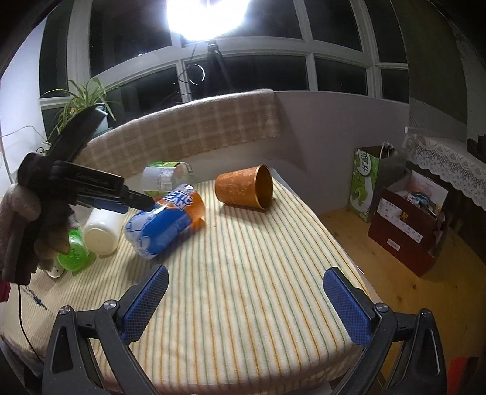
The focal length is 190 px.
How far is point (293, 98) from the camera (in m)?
0.416
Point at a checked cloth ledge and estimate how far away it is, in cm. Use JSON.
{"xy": [188, 134], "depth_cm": 40.4}
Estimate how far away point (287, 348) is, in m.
0.131
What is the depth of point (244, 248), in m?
0.247
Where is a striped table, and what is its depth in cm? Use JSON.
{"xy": [243, 273], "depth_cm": 21.2}
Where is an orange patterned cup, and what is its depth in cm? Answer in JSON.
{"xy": [244, 191], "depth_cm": 28.8}
